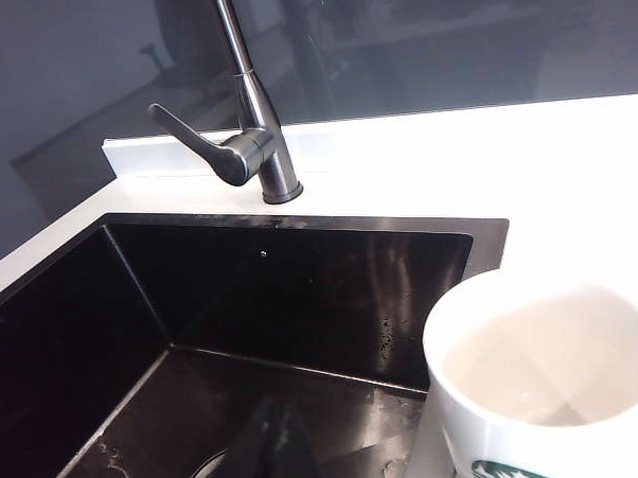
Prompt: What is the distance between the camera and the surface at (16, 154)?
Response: The estimated depth of the surface at (16, 154) from the camera is 0.826 m.

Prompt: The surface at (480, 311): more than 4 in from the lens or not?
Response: yep

